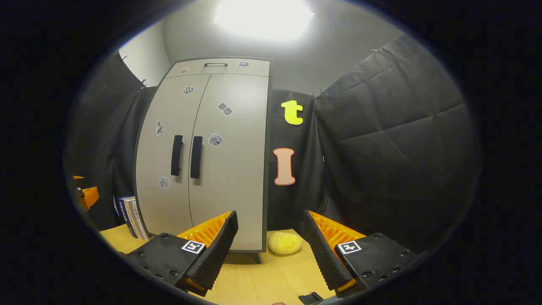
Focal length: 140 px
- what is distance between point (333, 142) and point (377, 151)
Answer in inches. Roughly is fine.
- 11in.
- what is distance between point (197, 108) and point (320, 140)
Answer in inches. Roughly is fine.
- 29in.
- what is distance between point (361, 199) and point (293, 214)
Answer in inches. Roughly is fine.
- 18in.
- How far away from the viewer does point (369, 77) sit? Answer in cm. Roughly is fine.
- 46cm.
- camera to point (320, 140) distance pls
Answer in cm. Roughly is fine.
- 86cm.
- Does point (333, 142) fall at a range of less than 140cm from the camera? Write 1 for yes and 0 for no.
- 1
